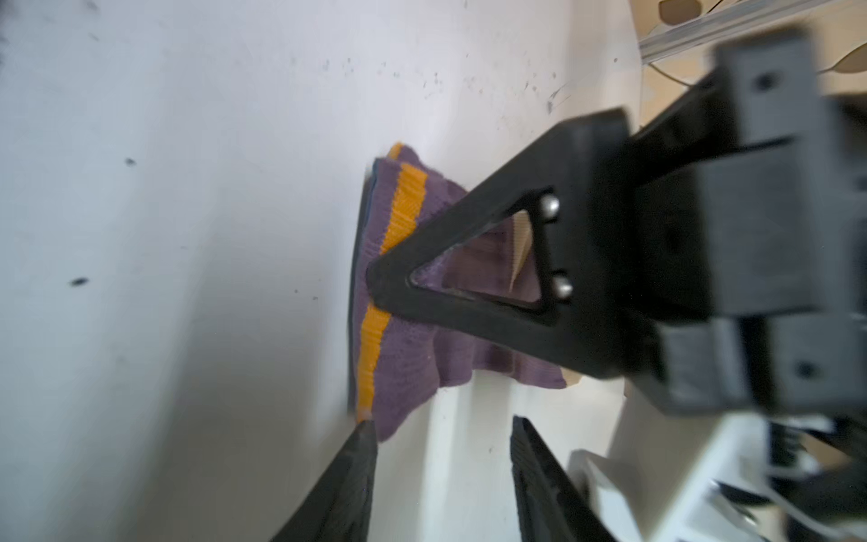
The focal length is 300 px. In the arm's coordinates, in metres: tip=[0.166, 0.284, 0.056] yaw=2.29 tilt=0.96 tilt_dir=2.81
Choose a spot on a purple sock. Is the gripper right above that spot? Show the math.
Purple sock: pixel (407, 357)
Spot straight below the gripper: (373, 403)
Error right in the image: about 0.012 m
Error up in the image: about 0.015 m
Image right, in the arm's axes = (cos(yaw), sin(yaw)) = (cos(2.29), sin(2.29)) = (-0.659, 0.752)
Image up, in the arm's axes = (-sin(yaw), cos(yaw)) = (-0.752, -0.659)
Move = error right * image right + error up * image up = 0.012 * (-0.659, 0.752) + 0.015 * (-0.752, -0.659) = (-0.019, -0.001) m
Goal = tip + move = (0.166, 0.284) + (-0.019, -0.001) = (0.147, 0.283) m
Distance to move = sqrt((-0.019)^2 + (-0.001)^2) = 0.019 m
Lined up (within 0.02 m)? 0.019 < 0.02, so yes
